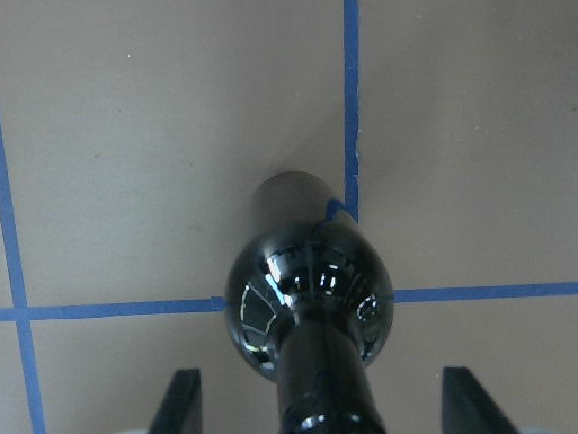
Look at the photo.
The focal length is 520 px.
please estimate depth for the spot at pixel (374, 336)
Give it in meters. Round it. 0.21 metres
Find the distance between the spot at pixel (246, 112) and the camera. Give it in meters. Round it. 0.35 metres
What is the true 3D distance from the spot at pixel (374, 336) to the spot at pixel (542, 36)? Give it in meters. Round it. 0.25 metres
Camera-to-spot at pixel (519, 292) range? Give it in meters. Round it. 0.39 metres
